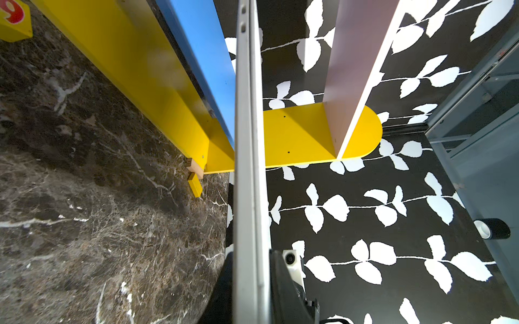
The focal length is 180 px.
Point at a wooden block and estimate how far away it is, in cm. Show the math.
Pixel: (193, 180)
Edges: (190, 174), (200, 196)
Apparent size = sqrt((200 - 190)^2 + (196 - 174)^2) = 24 px
Physical size: about 6.4 cm
Depth = focal length * physical size / apparent size = 180 * 6.4 / 24 = 48.0 cm
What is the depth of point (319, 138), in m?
0.542
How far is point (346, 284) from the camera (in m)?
0.664
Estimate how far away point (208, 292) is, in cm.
53.3
